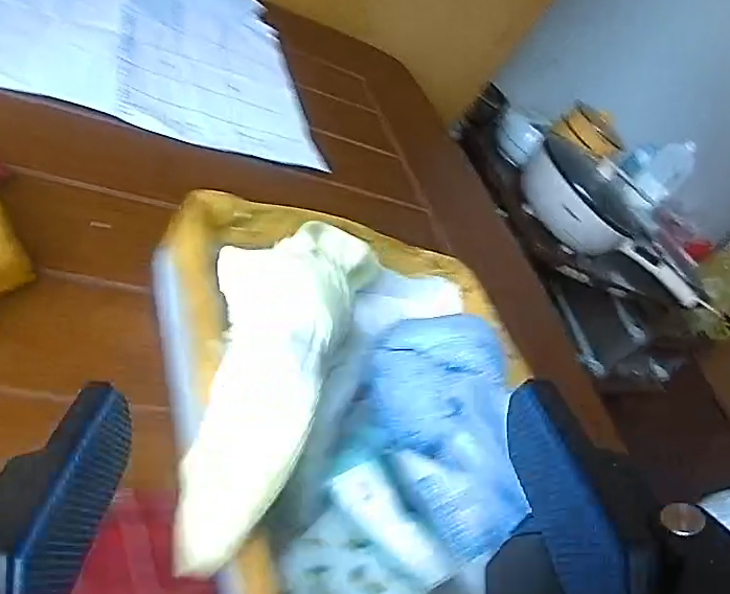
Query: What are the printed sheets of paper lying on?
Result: They are lying on the brown wooden surface.
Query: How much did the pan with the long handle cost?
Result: The photo doesn't show what the pan cost, so I can't tell.
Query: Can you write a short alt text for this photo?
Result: A blurry view between two dark gripper fingers of a bin of crumpled cloths on a brown wooden table, with cookware on a rack nearby.
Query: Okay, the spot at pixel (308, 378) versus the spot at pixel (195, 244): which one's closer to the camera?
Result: The spot at pixel (308, 378).
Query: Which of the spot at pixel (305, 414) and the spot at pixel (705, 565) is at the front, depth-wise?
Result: The spot at pixel (705, 565).
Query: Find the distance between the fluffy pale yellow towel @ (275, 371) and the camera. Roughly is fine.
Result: Around 20 cm.
